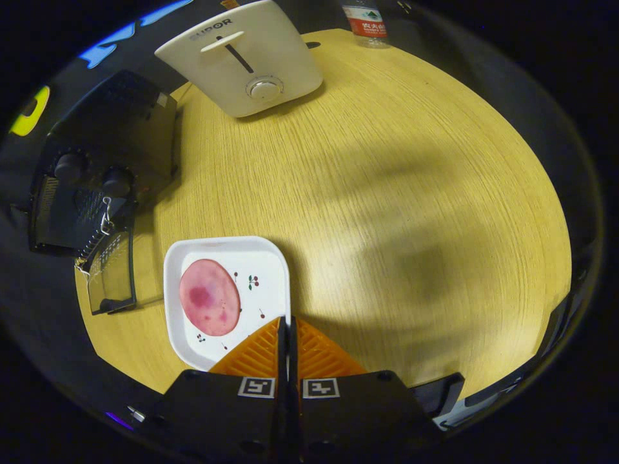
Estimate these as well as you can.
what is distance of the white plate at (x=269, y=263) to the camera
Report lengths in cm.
16 centimeters

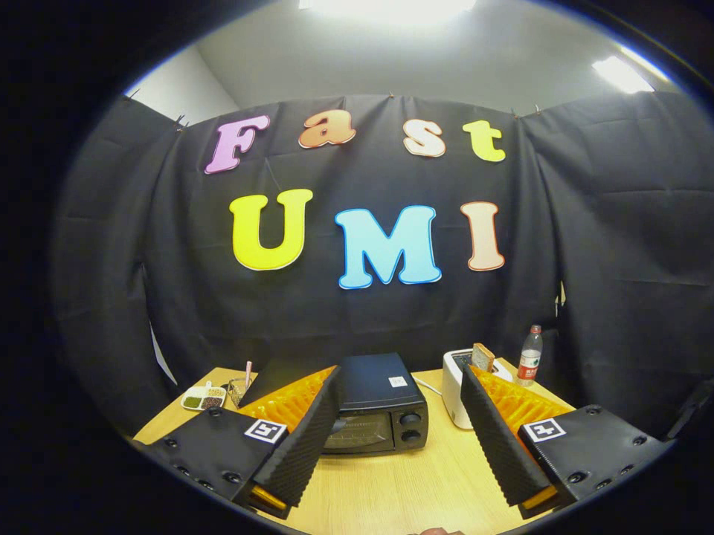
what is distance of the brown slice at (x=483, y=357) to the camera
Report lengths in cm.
42 centimeters

